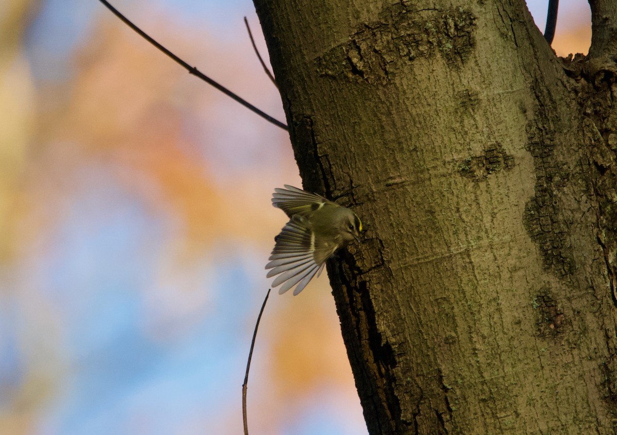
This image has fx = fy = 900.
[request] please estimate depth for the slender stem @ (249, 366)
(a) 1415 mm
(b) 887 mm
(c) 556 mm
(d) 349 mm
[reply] c
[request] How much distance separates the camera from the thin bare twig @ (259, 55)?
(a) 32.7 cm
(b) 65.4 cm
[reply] b
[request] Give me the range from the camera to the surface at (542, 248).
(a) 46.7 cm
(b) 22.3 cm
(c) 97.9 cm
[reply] a
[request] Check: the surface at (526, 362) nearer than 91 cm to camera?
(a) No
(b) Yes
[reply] b
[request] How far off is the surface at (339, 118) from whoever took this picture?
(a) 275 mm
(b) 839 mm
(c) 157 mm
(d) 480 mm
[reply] d
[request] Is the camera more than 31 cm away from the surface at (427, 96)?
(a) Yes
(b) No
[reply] a
